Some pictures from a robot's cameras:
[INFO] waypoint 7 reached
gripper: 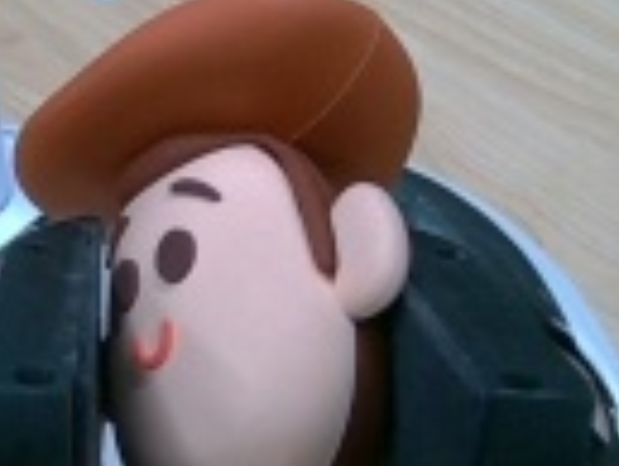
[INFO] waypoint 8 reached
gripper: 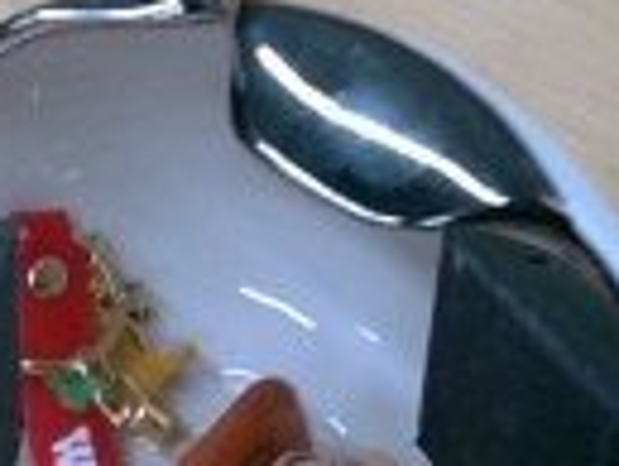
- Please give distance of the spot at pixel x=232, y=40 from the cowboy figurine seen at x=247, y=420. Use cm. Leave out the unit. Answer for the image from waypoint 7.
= 3.5
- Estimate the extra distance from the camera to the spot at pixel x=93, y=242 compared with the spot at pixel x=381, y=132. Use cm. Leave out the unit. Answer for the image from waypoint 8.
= 7.2
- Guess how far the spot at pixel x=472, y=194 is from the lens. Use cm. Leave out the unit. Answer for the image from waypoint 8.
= 12.5
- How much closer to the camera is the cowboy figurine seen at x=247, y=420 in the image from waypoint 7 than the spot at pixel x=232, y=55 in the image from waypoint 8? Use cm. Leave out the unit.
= 4.7
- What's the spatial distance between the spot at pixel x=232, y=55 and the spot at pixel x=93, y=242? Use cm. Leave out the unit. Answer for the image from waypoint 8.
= 7.7
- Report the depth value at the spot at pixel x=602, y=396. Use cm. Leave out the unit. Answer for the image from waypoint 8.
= 7.8
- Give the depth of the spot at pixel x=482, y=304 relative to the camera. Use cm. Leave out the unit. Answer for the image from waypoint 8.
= 9.5
